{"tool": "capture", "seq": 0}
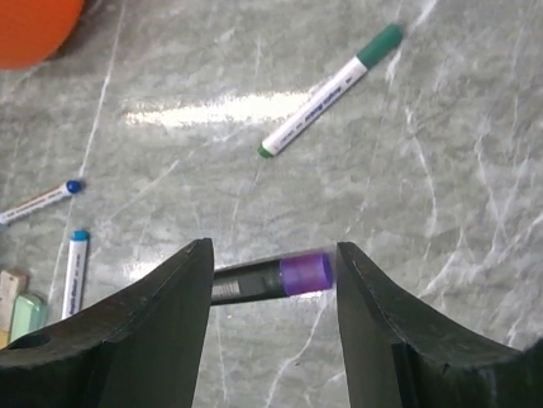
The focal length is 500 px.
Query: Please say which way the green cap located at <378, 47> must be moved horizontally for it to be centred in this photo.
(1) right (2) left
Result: 2
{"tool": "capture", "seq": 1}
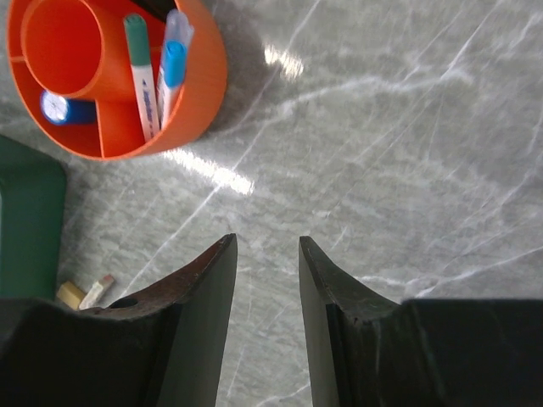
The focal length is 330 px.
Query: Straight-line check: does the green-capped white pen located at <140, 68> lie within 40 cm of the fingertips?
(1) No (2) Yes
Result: 2
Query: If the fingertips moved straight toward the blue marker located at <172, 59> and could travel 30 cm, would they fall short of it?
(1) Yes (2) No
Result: 2
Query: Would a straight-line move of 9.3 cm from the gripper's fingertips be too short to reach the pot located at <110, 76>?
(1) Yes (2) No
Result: 1
